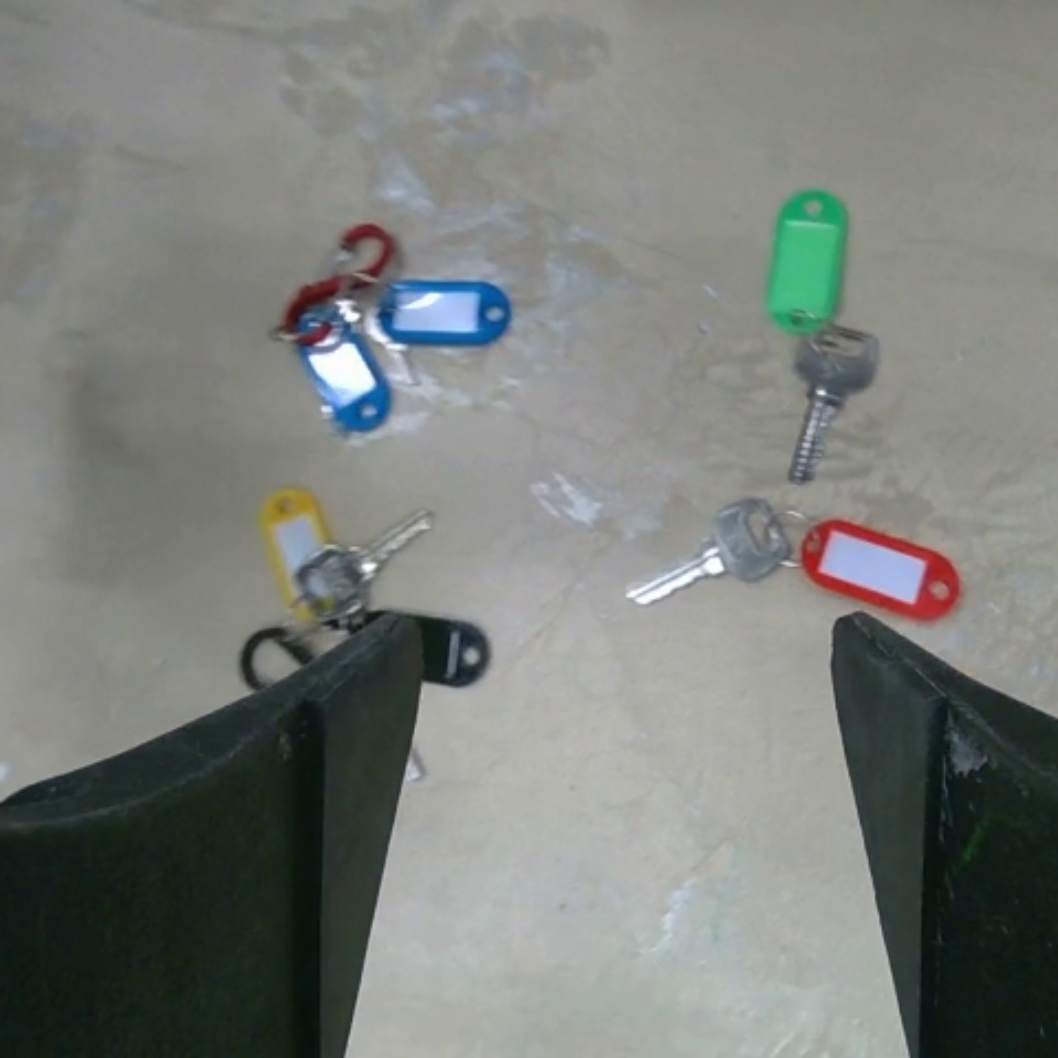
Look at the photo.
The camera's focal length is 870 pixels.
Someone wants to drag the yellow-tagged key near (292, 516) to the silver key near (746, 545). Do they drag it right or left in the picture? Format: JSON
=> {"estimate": "right"}
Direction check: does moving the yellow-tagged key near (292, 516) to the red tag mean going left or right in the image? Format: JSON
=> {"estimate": "right"}
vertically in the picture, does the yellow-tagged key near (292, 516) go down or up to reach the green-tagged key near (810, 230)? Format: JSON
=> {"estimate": "up"}
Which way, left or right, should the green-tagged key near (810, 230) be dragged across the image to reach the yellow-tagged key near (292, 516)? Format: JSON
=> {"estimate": "left"}
